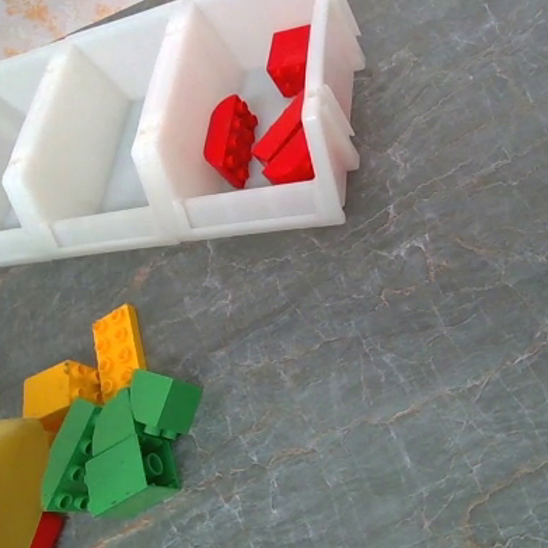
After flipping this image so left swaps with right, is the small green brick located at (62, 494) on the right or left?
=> Right.
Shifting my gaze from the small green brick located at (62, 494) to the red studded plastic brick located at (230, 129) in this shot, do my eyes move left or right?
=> Right.
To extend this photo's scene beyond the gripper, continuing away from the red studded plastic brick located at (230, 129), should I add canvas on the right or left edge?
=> Right.
